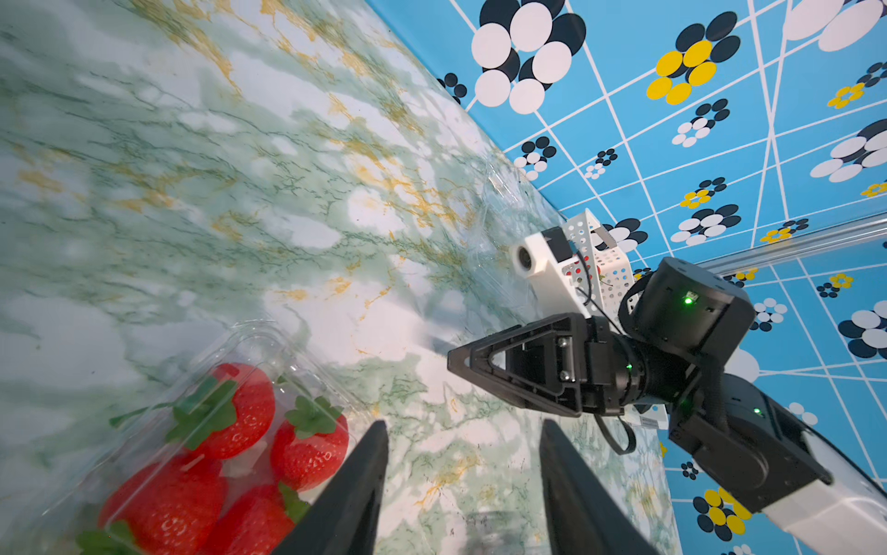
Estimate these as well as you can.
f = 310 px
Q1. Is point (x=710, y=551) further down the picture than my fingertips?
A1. Yes.

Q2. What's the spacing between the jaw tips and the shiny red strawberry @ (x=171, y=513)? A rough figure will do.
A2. The distance from the fingertips to the shiny red strawberry @ (x=171, y=513) is 12 cm.

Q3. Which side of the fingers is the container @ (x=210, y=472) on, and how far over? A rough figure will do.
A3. Centering the tool tip on the container @ (x=210, y=472) calls for a sideways translation of 11 cm to the left.

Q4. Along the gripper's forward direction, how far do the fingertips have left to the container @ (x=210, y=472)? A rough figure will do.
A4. The remaining forward travel before the fingers are even with the container @ (x=210, y=472) is 2 cm.

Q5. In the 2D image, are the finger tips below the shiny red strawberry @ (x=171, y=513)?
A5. No.

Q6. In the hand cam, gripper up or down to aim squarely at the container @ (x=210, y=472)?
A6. In the wrist camera image, pointing straight at the container @ (x=210, y=472) requires the gripper to move down.

